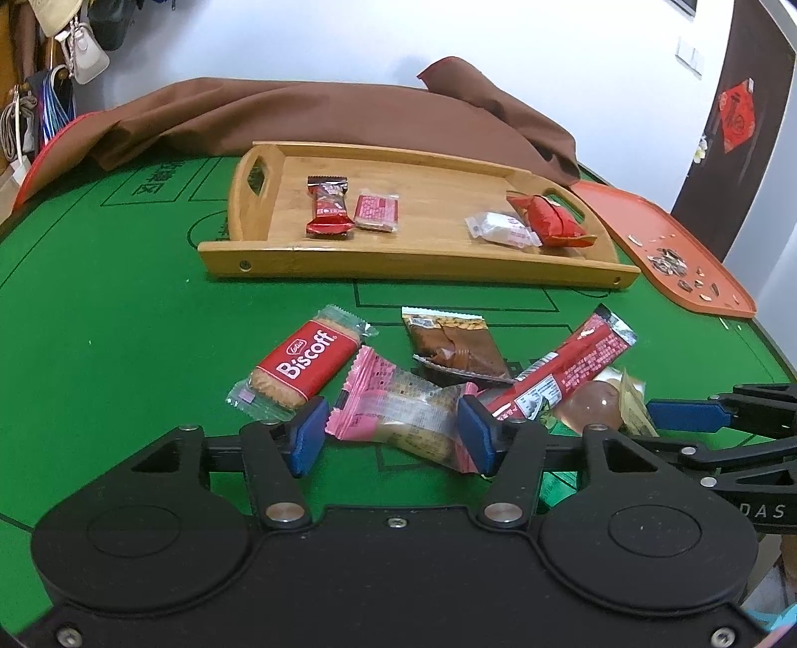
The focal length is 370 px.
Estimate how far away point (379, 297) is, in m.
0.249
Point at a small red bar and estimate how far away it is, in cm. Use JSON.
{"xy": [327, 211], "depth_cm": 27.7}
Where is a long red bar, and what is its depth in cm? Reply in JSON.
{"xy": [572, 369], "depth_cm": 18.7}
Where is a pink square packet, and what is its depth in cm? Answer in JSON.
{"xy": [377, 211], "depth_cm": 30.8}
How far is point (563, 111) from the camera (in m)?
0.940
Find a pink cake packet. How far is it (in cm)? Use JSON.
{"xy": [401, 416], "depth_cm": 15.1}
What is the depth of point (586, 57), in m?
0.816
